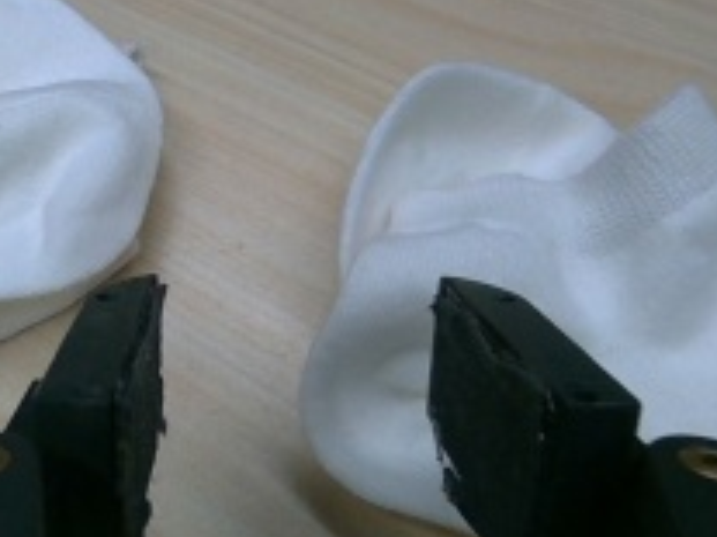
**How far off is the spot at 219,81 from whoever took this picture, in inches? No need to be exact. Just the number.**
7

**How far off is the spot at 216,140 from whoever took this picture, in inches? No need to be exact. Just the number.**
7

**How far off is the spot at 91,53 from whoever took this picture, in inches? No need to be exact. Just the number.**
6

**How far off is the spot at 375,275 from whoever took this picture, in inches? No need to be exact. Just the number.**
5

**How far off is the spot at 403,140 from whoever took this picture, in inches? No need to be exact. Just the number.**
6

